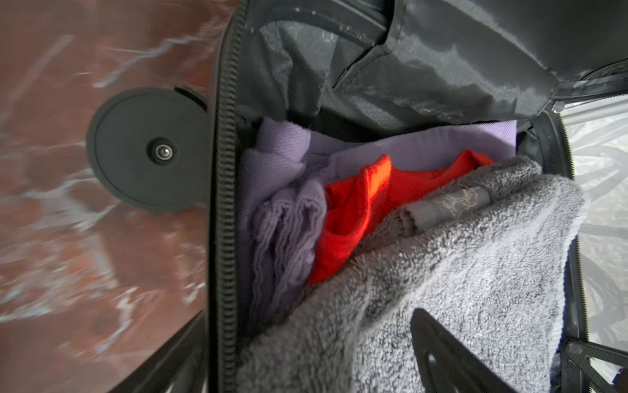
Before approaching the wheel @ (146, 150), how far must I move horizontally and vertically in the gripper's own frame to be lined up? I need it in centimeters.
The sideways and vertical offset from the gripper's axis to the wheel @ (146, 150) is 9 centimeters to the left and 6 centimeters up.
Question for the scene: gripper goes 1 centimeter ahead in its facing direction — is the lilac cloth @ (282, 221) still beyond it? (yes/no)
Yes.
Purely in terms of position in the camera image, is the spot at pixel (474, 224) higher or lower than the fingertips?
The spot at pixel (474, 224) is higher in the camera image.
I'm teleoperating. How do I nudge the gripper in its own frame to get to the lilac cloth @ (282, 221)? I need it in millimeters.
The gripper should go 14 millimeters to the left, 30 millimeters up and 28 millimeters forward.
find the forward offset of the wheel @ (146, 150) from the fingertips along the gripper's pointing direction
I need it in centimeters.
Roughly 5 centimeters.
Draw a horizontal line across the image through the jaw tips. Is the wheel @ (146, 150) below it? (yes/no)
No.
